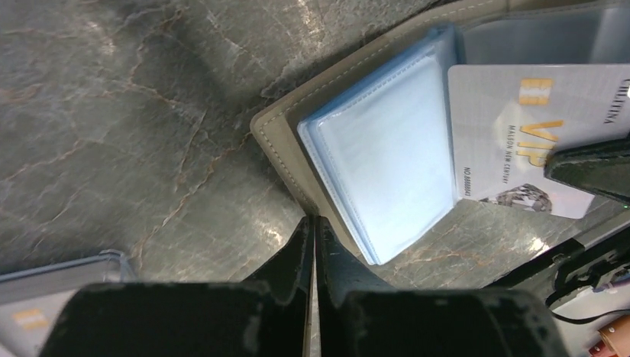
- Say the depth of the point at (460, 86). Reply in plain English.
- In camera coordinates, the point at (460, 86) has a depth of 12.1 cm.
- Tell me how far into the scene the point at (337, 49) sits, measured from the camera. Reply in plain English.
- Seen from the camera, the point at (337, 49) lies at a depth of 11.7 cm.
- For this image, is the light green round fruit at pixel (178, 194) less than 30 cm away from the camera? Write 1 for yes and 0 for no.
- There isn't a light green round fruit in this view.
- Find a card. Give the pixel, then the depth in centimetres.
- (509, 127), 12.3 cm
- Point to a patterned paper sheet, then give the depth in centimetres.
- The camera can't see the patterned paper sheet from here.
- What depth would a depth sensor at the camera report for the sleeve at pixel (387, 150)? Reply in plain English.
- In this image, the depth of the sleeve at pixel (387, 150) is roughly 13.0 cm.
